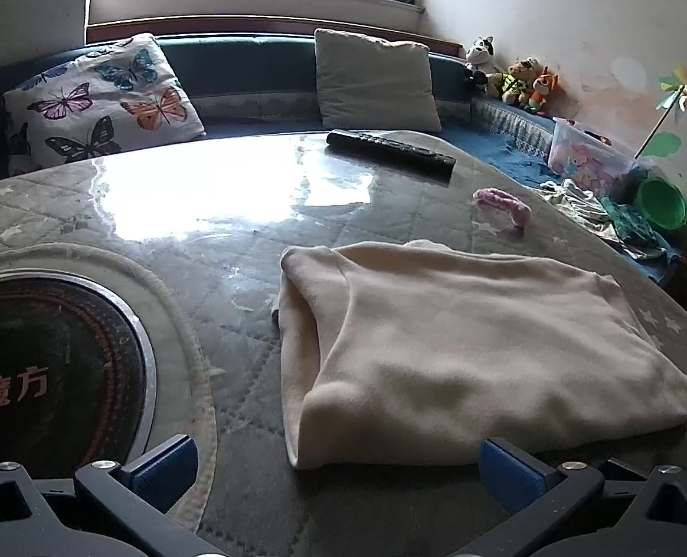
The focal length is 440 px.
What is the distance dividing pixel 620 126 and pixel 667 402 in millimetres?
1951

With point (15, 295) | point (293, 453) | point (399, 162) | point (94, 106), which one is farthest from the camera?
point (94, 106)

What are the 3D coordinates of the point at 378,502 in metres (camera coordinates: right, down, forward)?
(0.015, 0.097, 0.173)

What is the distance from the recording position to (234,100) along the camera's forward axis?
168.0 cm

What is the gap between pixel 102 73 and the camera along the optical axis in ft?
4.017

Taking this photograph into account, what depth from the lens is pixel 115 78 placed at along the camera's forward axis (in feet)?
4.074

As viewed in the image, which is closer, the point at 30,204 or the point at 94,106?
the point at 30,204

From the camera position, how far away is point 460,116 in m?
2.166

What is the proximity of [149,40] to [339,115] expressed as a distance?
852 mm

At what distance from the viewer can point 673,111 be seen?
128.6 centimetres

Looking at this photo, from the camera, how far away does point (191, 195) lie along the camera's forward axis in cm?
38.5

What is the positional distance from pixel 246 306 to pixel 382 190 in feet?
0.781

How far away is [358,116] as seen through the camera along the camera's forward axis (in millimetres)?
1820

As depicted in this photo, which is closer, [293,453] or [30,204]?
[293,453]

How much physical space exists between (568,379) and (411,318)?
3.80 inches

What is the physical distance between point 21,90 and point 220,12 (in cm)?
133.0

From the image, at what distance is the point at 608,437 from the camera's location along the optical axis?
20.2 centimetres

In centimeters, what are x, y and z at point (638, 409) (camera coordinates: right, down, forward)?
(17.6, 7.2, 20.9)

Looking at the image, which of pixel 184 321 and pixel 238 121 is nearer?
pixel 184 321

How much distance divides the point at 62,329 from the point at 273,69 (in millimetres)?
1752

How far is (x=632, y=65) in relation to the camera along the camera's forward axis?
1.493m

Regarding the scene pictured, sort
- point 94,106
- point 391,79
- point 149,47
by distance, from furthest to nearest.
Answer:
point 391,79 → point 149,47 → point 94,106

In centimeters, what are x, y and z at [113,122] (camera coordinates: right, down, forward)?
(-72.0, -51.6, 119.8)
